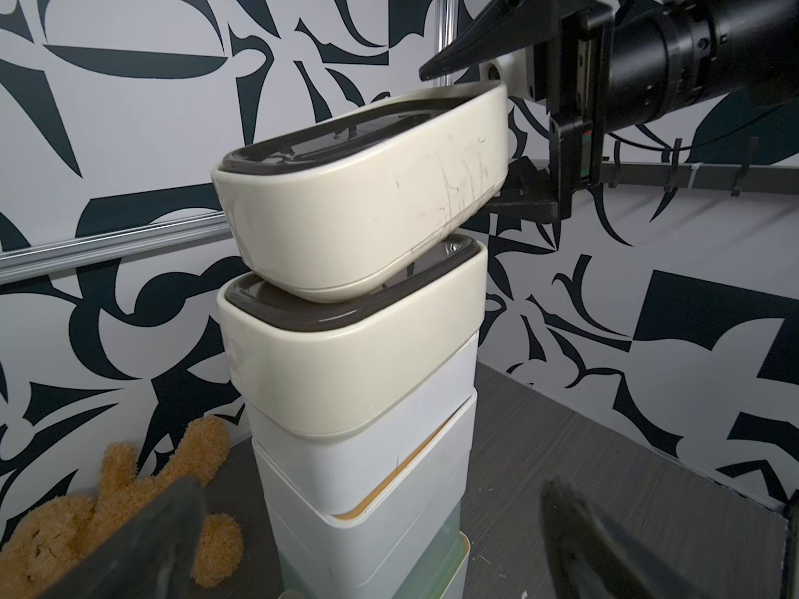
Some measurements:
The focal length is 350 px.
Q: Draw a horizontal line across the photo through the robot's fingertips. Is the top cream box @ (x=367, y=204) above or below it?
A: above
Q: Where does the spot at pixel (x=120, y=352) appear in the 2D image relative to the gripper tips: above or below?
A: above
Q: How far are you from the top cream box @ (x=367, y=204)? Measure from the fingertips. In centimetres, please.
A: about 11.3 cm
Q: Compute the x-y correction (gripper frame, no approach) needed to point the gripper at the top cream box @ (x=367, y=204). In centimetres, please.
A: 0.2 cm right; 5.2 cm up
